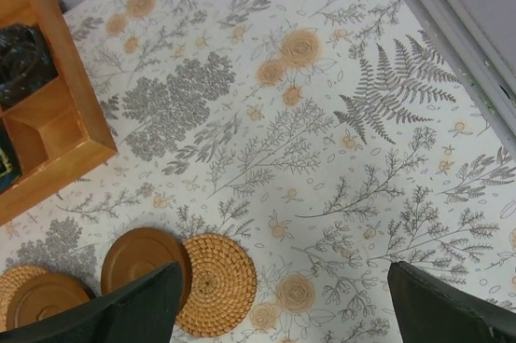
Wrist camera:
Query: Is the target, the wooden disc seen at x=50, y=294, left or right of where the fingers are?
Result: Left, I think.
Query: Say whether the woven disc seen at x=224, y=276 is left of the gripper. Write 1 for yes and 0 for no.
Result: 1
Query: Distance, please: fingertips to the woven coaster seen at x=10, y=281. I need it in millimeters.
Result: Distance is 412mm.
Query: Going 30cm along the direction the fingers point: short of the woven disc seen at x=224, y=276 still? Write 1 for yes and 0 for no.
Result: 0
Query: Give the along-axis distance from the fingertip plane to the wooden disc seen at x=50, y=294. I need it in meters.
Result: Around 0.11m forward.
